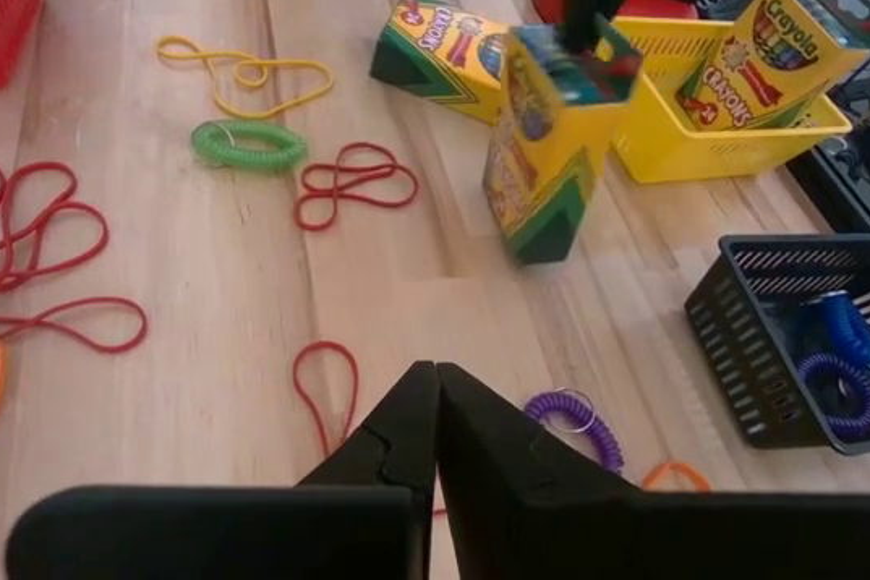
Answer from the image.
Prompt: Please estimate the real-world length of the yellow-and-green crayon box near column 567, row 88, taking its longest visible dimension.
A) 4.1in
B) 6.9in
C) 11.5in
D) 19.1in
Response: A

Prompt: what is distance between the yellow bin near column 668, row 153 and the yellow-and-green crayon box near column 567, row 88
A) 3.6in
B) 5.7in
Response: B

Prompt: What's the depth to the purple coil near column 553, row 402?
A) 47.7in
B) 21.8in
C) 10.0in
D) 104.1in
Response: C

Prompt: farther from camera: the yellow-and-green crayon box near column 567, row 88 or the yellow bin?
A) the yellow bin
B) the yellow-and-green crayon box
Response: A

